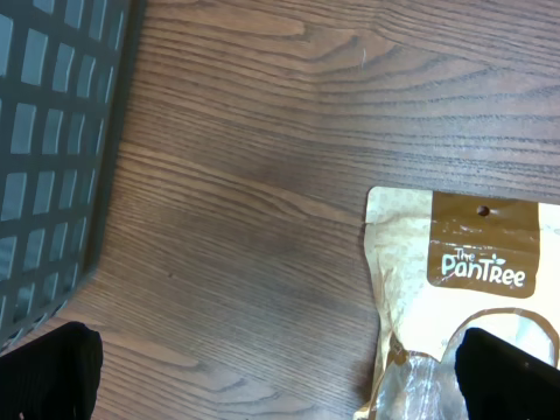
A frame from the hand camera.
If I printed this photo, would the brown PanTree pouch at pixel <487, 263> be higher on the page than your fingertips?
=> yes
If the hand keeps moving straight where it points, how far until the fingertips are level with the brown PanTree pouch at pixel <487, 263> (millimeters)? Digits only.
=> 136
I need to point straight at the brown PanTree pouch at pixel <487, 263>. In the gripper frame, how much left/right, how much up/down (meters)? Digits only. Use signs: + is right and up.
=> 0.139, -0.067
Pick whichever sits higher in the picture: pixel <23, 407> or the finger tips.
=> the finger tips
